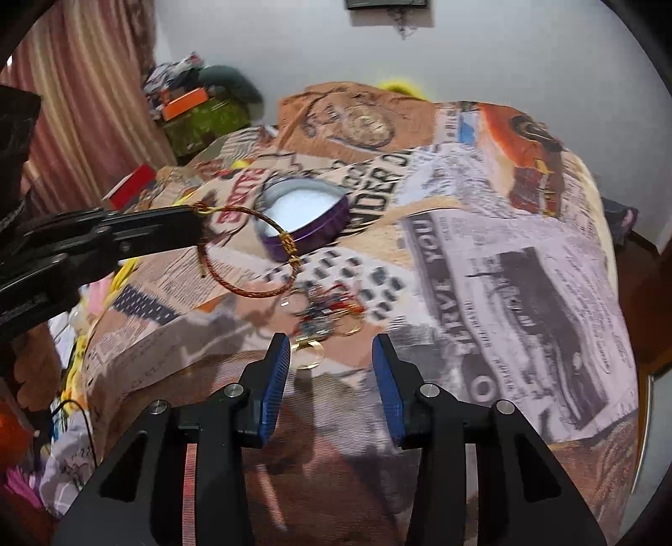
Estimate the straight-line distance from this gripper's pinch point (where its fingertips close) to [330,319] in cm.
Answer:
3.8

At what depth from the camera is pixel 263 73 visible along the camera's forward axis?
1.23 meters

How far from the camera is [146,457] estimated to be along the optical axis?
4.3 centimetres

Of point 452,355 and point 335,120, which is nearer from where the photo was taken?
point 452,355

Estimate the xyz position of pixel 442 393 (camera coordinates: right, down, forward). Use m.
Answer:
(0.038, 0.039, 0.075)

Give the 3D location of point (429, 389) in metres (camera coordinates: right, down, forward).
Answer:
(0.034, 0.038, 0.077)

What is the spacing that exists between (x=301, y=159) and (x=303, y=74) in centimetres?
114.7

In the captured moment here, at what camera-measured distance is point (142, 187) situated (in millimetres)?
945

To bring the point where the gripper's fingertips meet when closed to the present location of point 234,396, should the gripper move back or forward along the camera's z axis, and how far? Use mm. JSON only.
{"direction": "back", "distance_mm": 54}

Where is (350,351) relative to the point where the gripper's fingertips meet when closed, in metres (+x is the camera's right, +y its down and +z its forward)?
(0.012, 0.007, 0.019)

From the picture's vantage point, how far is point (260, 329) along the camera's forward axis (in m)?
0.16

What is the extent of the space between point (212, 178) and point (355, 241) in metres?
0.31

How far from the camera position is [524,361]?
0.433ft

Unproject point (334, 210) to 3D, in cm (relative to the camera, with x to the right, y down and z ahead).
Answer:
(0.7, -6.6, 25.0)

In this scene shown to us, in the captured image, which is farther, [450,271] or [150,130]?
[150,130]

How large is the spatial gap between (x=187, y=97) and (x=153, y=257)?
4.546 ft

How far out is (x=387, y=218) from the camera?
0.808 feet

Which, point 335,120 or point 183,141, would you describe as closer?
point 335,120

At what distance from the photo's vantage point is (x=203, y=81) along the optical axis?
3.528 ft

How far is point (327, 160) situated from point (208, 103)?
1.30 m

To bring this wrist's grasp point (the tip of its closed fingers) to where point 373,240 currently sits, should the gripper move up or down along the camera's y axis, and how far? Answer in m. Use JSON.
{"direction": "up", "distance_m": 0.066}

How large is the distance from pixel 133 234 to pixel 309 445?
4.96 inches

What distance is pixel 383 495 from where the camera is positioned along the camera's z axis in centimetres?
8.1

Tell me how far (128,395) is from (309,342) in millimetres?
137

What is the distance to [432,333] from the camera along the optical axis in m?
0.15

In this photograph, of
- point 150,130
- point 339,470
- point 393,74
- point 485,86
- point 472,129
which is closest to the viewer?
point 339,470

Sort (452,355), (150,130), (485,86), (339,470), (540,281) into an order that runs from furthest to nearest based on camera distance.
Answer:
(150,130) → (485,86) → (540,281) → (452,355) → (339,470)
